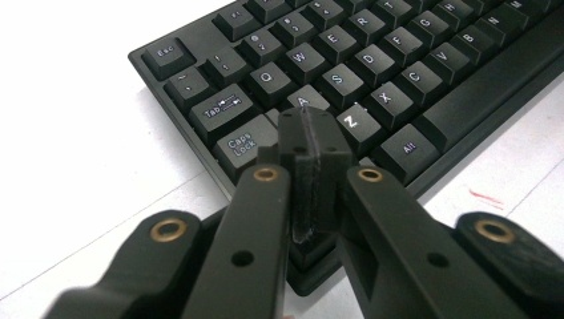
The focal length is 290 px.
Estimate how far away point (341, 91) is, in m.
0.118
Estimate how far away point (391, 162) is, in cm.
10.7
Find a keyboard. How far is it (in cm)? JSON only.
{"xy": [422, 69], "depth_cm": 12.4}
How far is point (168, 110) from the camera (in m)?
0.119
